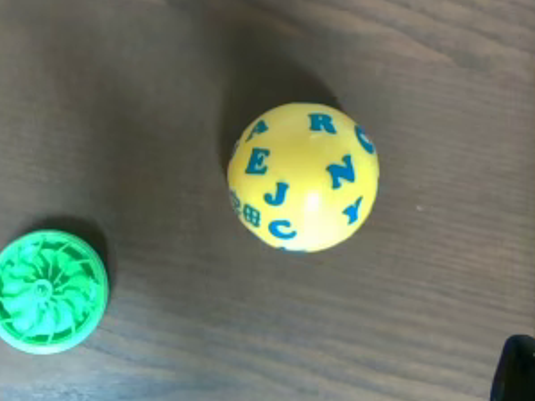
The green disc would end up on which side, left or right, if the picture were turned through 180°?
right
Which direction, right or left in the image, do you nudge the green disc to move it farther from the yellow ball?
left
